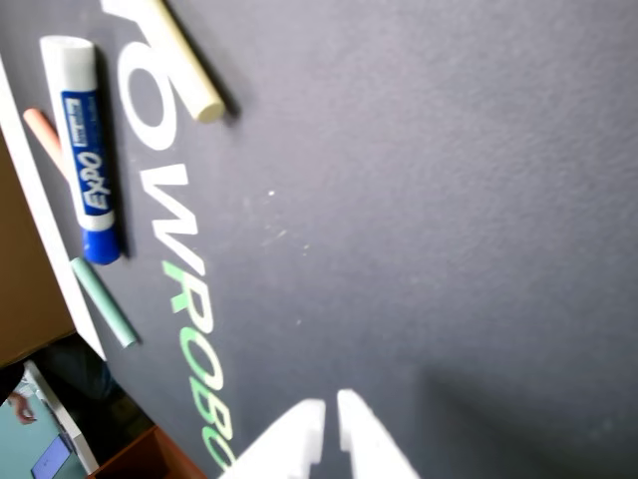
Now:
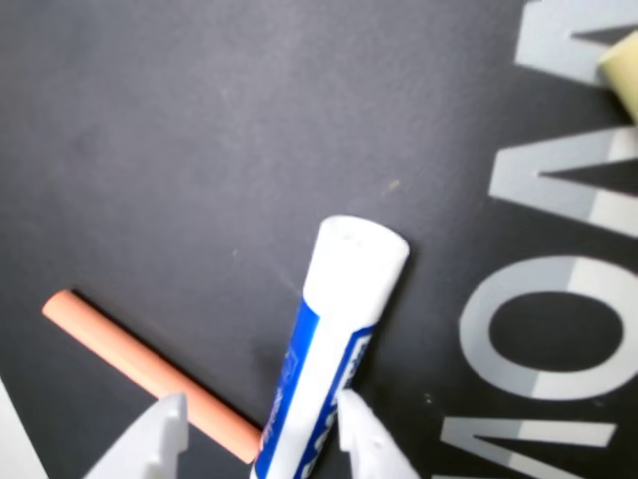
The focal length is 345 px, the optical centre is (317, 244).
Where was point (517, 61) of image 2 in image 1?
out of view
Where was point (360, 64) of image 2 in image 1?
out of view
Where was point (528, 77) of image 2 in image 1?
out of view
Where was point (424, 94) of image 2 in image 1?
out of view
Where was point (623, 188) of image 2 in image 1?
out of view
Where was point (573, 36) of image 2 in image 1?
out of view
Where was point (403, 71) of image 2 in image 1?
out of view
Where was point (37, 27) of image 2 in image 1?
out of view
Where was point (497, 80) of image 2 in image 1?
out of view
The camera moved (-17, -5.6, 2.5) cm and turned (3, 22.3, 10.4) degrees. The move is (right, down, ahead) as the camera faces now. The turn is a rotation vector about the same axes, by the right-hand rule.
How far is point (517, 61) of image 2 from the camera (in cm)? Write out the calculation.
Match in image 1: out of view, so can't triangulate
Depth by eye ≈ 6.2 cm
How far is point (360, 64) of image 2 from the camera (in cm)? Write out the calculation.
Match in image 1: out of view, so can't triangulate
Depth by eye ≈ 6.8 cm
